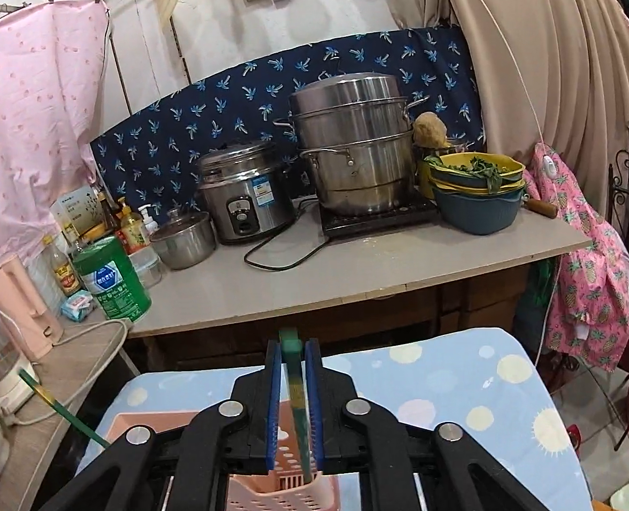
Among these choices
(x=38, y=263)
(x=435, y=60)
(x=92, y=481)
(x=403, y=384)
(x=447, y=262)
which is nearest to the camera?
(x=92, y=481)

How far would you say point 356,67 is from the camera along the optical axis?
84.5 cm

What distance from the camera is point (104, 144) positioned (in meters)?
0.917

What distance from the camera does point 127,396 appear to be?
1.394 feet

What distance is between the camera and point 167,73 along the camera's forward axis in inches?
35.75

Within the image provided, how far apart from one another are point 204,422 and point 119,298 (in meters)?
0.628

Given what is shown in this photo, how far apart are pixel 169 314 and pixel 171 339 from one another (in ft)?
0.520

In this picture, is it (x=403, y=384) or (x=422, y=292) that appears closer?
(x=403, y=384)

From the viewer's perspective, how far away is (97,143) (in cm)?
91.3

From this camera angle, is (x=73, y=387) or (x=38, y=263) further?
(x=38, y=263)

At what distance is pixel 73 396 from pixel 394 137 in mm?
806

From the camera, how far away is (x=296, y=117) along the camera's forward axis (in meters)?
0.669

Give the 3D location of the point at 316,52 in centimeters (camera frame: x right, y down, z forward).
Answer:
(1.9, -66.4, 82.0)

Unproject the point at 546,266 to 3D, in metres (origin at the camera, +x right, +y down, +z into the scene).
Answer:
(0.622, 0.015, 0.625)

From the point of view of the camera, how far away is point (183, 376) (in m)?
0.453

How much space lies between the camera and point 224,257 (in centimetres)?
78.7

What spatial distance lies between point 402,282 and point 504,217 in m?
0.307

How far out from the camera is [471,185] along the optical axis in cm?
53.8

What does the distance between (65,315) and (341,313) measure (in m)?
0.822

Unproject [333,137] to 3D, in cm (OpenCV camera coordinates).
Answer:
(4.3, -25.7, 62.0)

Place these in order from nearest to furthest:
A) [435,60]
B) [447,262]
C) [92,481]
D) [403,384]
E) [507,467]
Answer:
[92,481] < [507,467] < [403,384] < [447,262] < [435,60]

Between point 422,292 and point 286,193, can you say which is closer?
point 422,292

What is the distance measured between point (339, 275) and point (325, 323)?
0.395 ft
